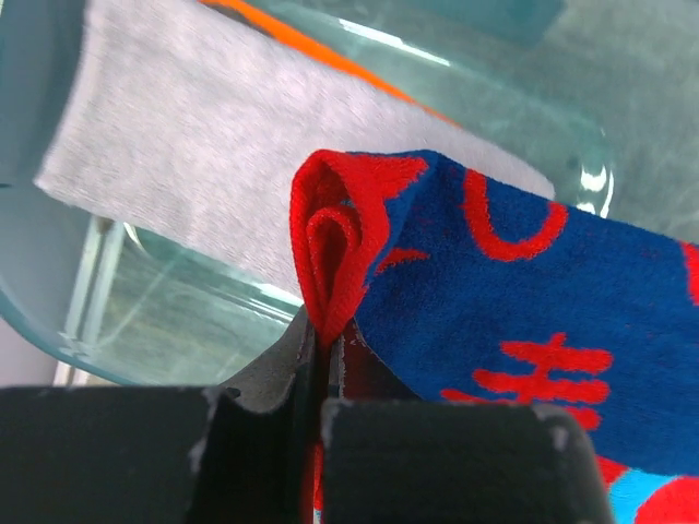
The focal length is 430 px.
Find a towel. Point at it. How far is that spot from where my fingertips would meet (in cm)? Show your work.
Where the fingertips would meet: at (330, 315), depth ≈ 14.9 cm
Towel: at (194, 115), depth ≈ 23.1 cm
Forward = object depth − fingertip depth = 23.1 − 14.9 = 8.2 cm
Right of the fingertips ≈ -7.7 cm
Down from the fingertips ≈ -9.9 cm
Total distance = √(forward² + right² + down²) = √(8.2² + (-7.7)² + (-9.9)²) = 15.0 cm
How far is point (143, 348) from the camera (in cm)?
30.9
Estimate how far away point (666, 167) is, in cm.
25.5
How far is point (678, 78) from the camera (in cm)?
24.4
